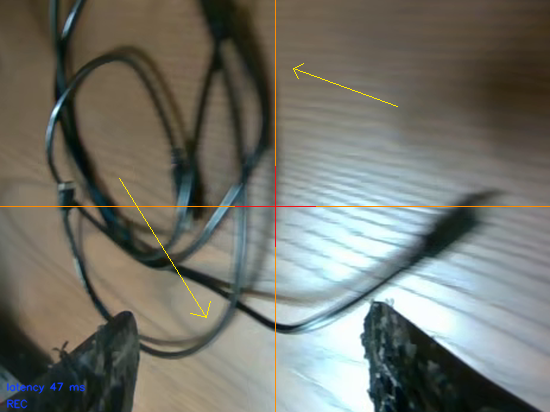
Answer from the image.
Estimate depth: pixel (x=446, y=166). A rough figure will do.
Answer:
15 centimetres
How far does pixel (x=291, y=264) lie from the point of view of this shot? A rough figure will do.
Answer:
19 centimetres
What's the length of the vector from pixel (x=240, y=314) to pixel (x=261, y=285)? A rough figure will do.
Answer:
3 centimetres
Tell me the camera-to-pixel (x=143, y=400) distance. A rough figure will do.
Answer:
30 centimetres
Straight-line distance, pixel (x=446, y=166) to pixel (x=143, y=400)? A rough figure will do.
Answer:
28 centimetres
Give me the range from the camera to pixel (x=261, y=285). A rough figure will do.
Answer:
20 centimetres
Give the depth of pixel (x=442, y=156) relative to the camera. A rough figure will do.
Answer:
14 centimetres
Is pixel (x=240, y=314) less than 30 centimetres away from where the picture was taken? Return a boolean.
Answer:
true
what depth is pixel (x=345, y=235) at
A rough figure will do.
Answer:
17 centimetres
